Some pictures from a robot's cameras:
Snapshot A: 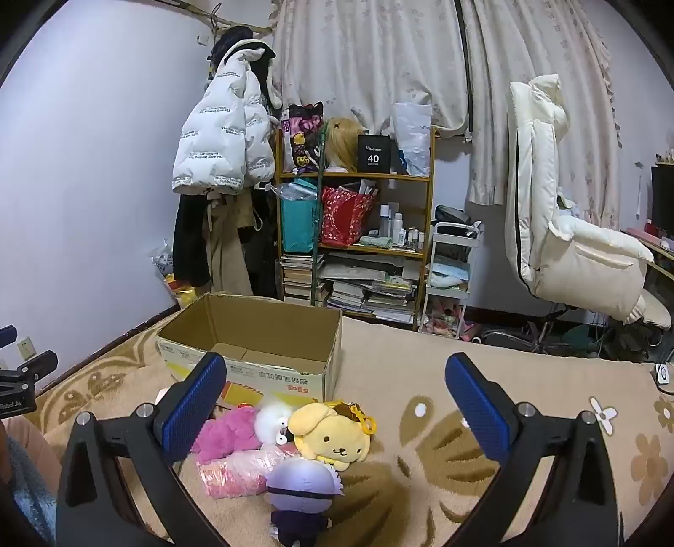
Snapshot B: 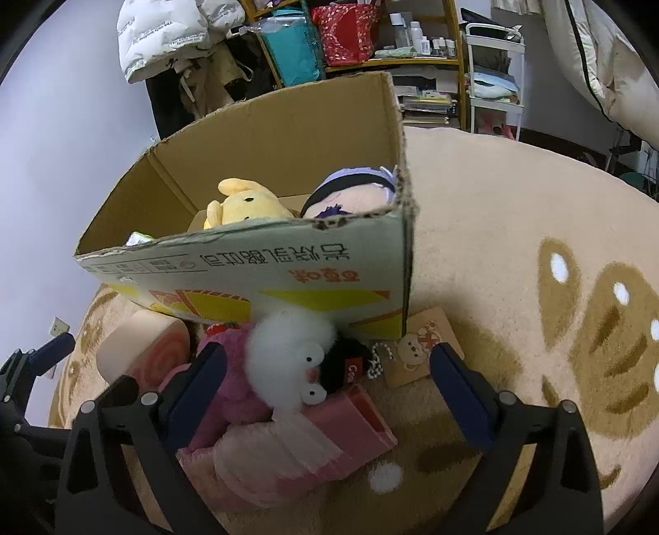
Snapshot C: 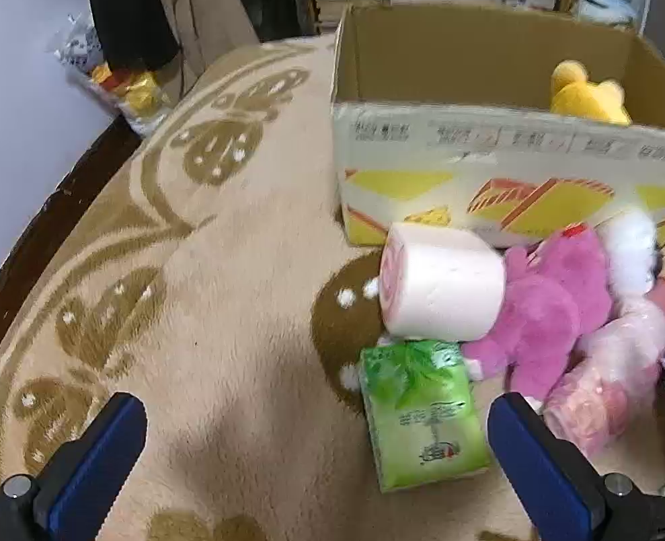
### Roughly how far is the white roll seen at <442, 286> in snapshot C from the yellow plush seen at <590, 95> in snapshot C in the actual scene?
As the crow flies, the white roll seen at <442, 286> in snapshot C to the yellow plush seen at <590, 95> in snapshot C is 179mm.

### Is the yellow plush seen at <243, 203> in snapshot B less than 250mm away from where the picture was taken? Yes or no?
yes

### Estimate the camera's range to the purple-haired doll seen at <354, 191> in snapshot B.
Along the camera's viewing axis, the purple-haired doll seen at <354, 191> in snapshot B is 137mm out.

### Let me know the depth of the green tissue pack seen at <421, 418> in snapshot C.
The green tissue pack seen at <421, 418> in snapshot C is at a depth of 188mm.

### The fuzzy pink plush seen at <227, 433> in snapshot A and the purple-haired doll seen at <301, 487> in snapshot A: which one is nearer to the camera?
Comparing the fuzzy pink plush seen at <227, 433> in snapshot A and the purple-haired doll seen at <301, 487> in snapshot A, the smaller distance from the camera belongs to the purple-haired doll.

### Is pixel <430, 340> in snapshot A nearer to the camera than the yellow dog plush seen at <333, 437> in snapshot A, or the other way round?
Between the yellow dog plush seen at <333, 437> in snapshot A and pixel <430, 340> in snapshot A, the one more in the foreground is the yellow dog plush seen at <333, 437> in snapshot A.

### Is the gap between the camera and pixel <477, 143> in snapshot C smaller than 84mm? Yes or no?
no

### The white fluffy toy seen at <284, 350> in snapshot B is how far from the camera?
Looking through the camera, the white fluffy toy seen at <284, 350> in snapshot B is about 118mm away.

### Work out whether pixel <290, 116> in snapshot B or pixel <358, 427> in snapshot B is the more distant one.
Checking pixel <290, 116> in snapshot B against pixel <358, 427> in snapshot B, the farther from the camera turns out to be pixel <290, 116> in snapshot B.

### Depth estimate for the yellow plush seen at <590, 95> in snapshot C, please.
From where the picture was taken, the yellow plush seen at <590, 95> in snapshot C is about 220mm away.

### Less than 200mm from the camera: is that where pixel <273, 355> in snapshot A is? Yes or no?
no

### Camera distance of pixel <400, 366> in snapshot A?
Along the camera's viewing axis, pixel <400, 366> in snapshot A is 434mm out.

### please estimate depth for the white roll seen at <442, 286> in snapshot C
In camera coordinates, the white roll seen at <442, 286> in snapshot C has a depth of 182mm.

